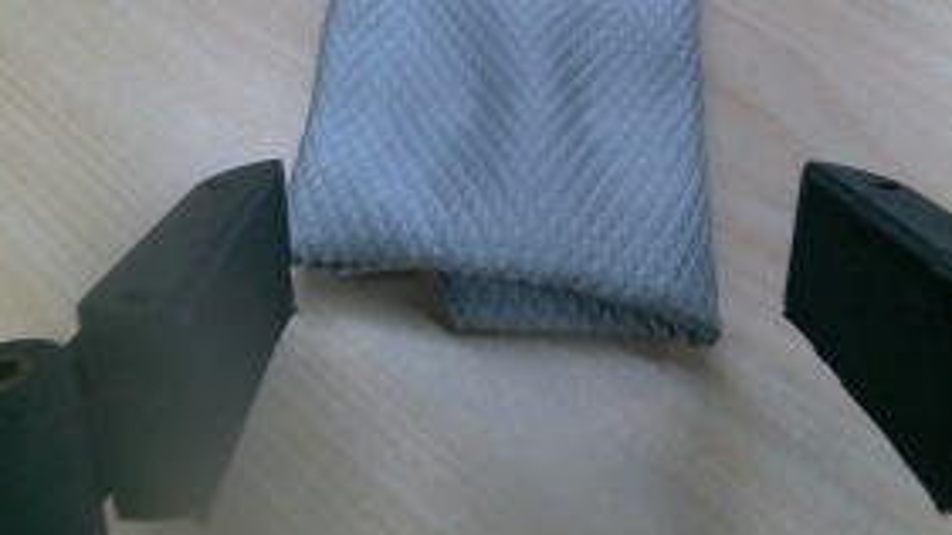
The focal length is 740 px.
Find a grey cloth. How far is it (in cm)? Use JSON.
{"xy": [503, 164], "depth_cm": 12.0}
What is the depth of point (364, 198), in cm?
11.8
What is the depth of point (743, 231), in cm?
13.3
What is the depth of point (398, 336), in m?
0.122
